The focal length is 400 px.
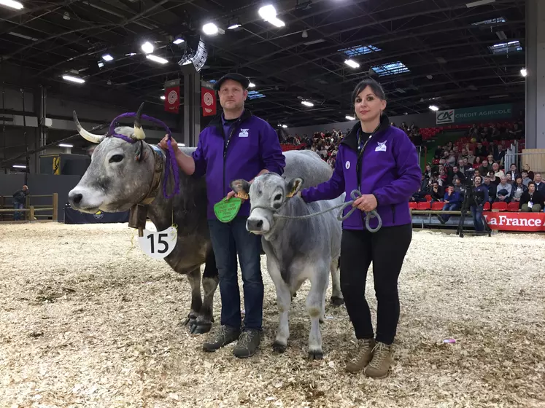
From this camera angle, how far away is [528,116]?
43.1ft

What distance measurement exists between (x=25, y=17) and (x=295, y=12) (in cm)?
944

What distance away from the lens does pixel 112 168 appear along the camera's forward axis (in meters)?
2.59

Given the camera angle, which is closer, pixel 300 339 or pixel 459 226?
pixel 300 339

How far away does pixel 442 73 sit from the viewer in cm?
1925

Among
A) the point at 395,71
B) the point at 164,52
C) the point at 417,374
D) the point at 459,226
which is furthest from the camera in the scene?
the point at 395,71

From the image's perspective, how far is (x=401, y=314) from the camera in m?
3.68

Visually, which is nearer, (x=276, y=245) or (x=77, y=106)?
(x=276, y=245)

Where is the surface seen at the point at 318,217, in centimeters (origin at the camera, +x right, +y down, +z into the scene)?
(35, 10, 299)

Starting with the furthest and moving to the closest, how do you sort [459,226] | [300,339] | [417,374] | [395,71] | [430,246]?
1. [395,71]
2. [459,226]
3. [430,246]
4. [300,339]
5. [417,374]

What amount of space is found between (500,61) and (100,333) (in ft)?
67.6

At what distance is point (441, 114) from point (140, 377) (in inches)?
1025

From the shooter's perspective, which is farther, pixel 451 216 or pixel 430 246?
pixel 451 216

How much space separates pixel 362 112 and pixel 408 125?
2606 centimetres

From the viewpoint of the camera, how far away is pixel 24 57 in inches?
712

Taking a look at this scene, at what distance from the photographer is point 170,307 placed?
3.97 meters

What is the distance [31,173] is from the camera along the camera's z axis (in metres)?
18.2

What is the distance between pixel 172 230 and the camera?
299cm

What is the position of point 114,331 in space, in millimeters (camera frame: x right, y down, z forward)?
(-1299, 1055, 3262)

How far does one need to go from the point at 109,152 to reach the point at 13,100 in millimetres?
21979

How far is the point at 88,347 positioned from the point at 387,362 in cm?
212

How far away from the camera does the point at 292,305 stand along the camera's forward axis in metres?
3.95

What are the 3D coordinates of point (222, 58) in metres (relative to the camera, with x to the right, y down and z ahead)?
(-2.24, -6.56, 17.84)
